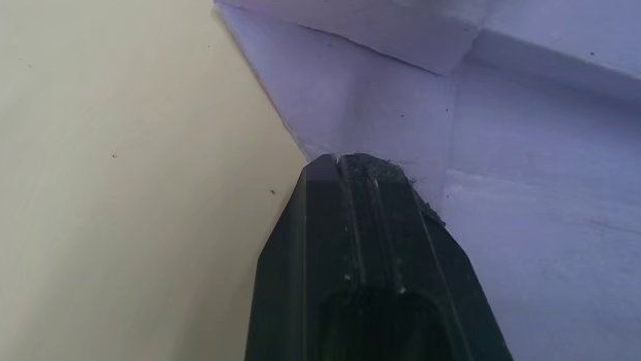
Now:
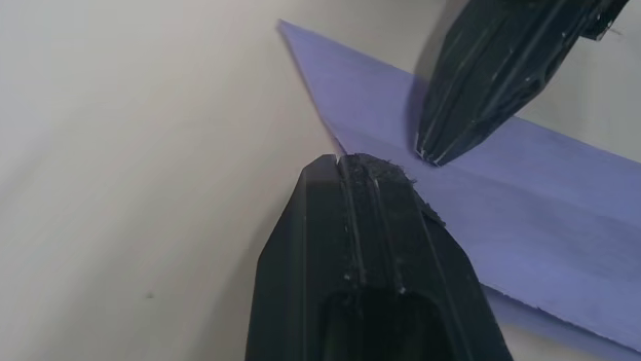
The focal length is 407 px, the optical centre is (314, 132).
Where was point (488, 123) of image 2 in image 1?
moved
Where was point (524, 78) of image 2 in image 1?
moved
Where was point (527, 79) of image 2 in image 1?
moved
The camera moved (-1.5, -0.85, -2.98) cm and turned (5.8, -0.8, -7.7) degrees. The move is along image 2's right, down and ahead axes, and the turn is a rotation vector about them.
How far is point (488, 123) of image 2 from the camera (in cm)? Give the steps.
Match in image 1: it moved, so can't triangulate
Estimated depth ~ 11.3 cm
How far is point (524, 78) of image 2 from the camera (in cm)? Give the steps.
Match in image 1: it moved, so can't triangulate
Estimated depth ~ 11.1 cm
